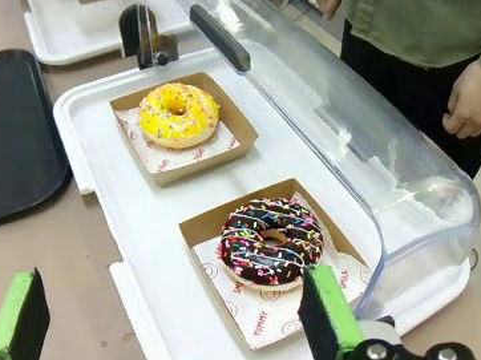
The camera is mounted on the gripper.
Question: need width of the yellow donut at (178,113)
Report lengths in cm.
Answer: 9.1 centimetres

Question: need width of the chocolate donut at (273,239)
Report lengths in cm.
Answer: 9.2 centimetres

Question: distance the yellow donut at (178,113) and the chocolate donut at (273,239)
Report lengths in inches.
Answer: 8.4 inches

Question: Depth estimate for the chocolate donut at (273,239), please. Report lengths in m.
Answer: 0.414 metres

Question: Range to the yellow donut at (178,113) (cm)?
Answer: 56.9 centimetres

